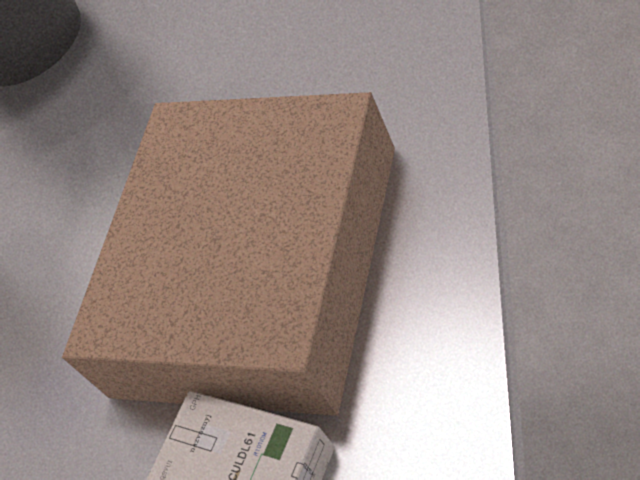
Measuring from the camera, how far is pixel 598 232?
1511 millimetres

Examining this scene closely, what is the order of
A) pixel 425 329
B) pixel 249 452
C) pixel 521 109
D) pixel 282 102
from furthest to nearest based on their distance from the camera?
pixel 521 109, pixel 282 102, pixel 425 329, pixel 249 452

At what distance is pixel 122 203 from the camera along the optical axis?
0.575 m

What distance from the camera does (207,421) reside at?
0.509 metres

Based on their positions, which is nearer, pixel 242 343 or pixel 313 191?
pixel 242 343

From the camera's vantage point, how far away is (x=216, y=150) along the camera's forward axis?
574 millimetres

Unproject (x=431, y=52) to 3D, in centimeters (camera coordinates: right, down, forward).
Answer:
(6.9, -11.7, 63.5)

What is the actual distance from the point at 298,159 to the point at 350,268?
0.067m

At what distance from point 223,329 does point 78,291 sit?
15.3 centimetres

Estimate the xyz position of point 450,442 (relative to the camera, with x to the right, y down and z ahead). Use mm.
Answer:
(63, 98, 491)

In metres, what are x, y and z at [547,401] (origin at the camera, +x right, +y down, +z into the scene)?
(0.311, 0.221, 1.394)

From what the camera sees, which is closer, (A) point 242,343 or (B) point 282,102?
(A) point 242,343

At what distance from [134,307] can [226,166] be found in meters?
0.094

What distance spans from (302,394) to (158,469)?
80mm

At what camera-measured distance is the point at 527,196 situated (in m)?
1.586

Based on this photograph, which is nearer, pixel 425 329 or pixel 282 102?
pixel 425 329

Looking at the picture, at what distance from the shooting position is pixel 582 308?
1453mm

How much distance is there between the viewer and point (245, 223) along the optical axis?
53.8 centimetres

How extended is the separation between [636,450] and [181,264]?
956mm

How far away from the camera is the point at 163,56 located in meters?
0.715

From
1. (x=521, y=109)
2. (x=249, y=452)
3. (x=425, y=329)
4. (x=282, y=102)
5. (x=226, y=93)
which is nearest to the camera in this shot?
(x=249, y=452)

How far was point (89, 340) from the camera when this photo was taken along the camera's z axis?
528mm

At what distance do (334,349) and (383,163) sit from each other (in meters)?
0.124
